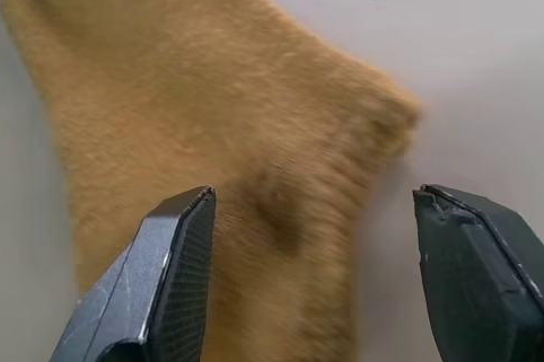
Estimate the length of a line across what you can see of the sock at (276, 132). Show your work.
Physical span: about 9.2 cm
Opposite edges: (69, 191), (409, 95)
Apparent span = sqrt((409 - 69)^2 + (191 - 95)^2) = 353 px
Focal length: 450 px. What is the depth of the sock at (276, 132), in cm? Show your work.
Distance = focal length * physical span / apparent span = 450 * 9.2 / 353 = 11.7 cm
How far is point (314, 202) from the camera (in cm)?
10.0
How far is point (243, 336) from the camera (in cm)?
9.7
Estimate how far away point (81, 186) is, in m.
0.12
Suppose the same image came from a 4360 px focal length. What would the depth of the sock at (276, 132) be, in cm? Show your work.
Distance = focal length * physical span / apparent span = 4360 * 9.2 / 353 = 113.6 cm
